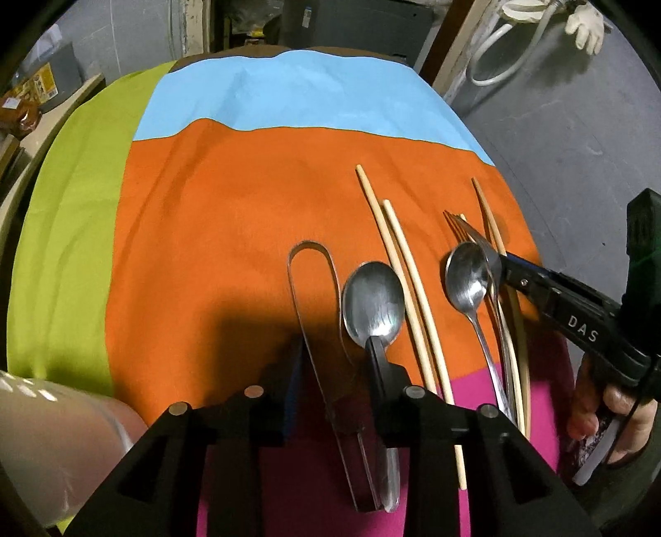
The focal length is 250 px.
Query: What's nearer the camera in this picture, the spot at pixel (275, 328) or the spot at pixel (510, 145)? Reply in plain English.
Result: It looks like the spot at pixel (275, 328) is nearer.
Query: How far is the spot at pixel (275, 328) away from the spot at pixel (510, 145)? Reply in plain English.
Result: Roughly 82.6 centimeters in a straight line.
Query: The spot at pixel (505, 179) — depth? Reply in plain English.
Result: Around 60.6 centimeters.
Query: Now find how far the spot at pixel (224, 201) is from the spot at pixel (391, 118). Reply in plain English.
Result: I get 17.1 centimeters.
Query: Tell me the distance between the spot at pixel (287, 111) and the spot at pixel (353, 79). Reply in plain English.
Result: Somewhere around 10.7 centimeters.
